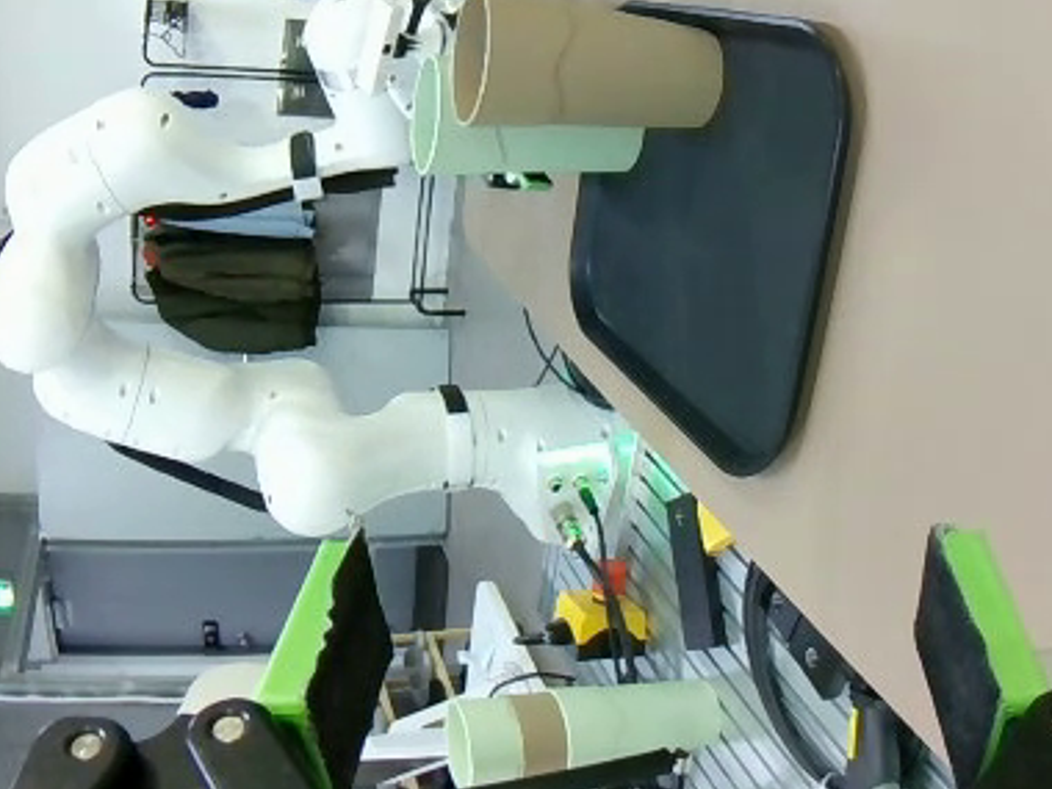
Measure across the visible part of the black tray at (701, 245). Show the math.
Actual size ~ 26.5 cm
Edges: (673, 422), (739, 15)
Size in the image = sqrt((739 - 673)**2 + (422 - 15)**2) = 412 px
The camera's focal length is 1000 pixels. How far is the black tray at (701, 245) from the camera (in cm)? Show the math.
Depth = focal length * actual size / size in the image = 1000 * 26.5 / 412 = 64.3 cm
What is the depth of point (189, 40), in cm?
387.6
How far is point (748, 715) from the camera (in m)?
0.854
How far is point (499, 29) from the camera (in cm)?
54.6
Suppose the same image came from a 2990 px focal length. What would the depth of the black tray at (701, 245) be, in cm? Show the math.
Depth = focal length * actual size / size in the image = 2990 * 26.5 / 412 = 192.3 cm
